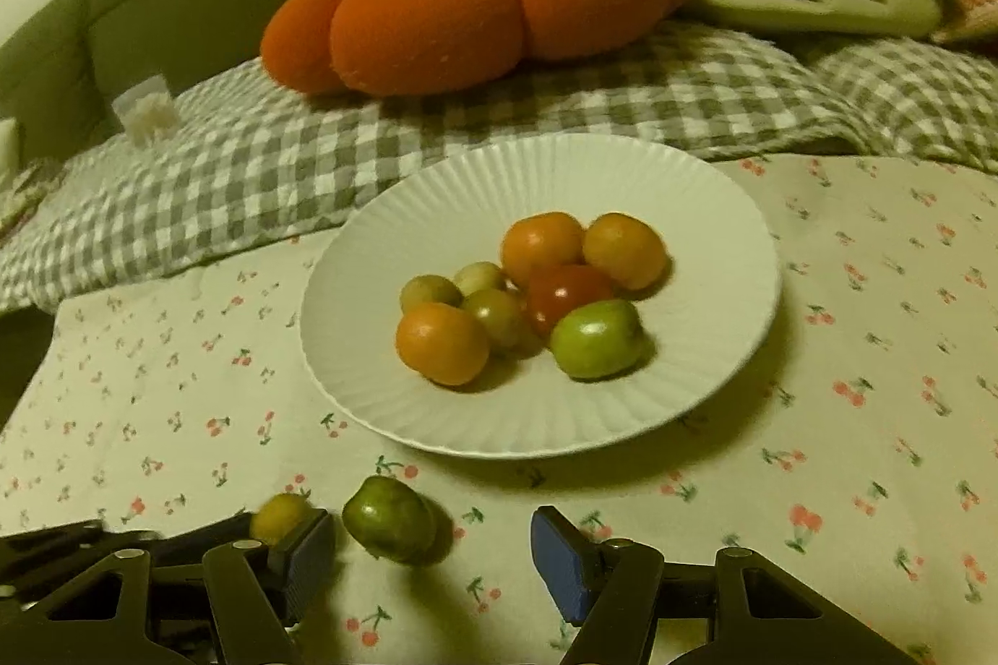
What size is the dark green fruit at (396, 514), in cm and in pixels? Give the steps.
Actual span ≈ 2.5 cm
Edges: (367, 551), (415, 493)
Span in pixels = √((415 − 367)² + (551 − 493)²) = 75 px
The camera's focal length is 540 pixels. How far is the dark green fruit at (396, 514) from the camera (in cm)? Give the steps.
Depth = focal length × actual span / span in pixels = 540 × 2.5 / 75 = 18.0 cm
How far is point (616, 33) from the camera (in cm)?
27.3
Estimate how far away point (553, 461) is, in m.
0.20
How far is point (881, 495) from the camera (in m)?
0.14
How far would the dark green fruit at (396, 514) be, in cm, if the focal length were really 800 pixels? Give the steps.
Depth = focal length × actual span / span in pixels = 800 × 2.5 / 75 = 26.7 cm
